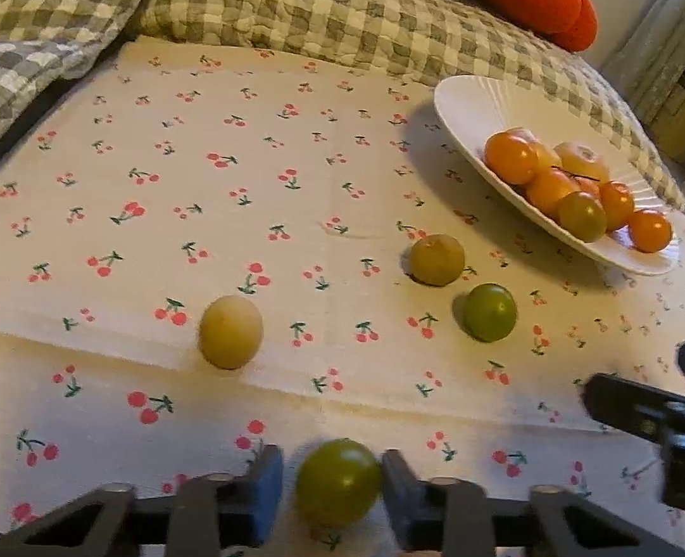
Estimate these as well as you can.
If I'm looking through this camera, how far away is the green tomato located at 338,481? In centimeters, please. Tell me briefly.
The z-distance from the camera to the green tomato located at 338,481 is 13.5 centimeters.

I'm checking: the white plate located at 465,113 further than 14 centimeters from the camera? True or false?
true

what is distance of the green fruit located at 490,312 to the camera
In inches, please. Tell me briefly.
From the lens, the green fruit located at 490,312 is about 8.6 inches away.

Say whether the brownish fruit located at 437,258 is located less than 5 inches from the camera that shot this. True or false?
false

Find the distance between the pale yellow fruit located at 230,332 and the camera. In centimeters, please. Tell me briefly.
Measured from the camera, the pale yellow fruit located at 230,332 is 17.2 centimeters away.

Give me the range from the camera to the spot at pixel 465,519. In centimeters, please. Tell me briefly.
The distance from the camera to the spot at pixel 465,519 is 7.8 centimeters.

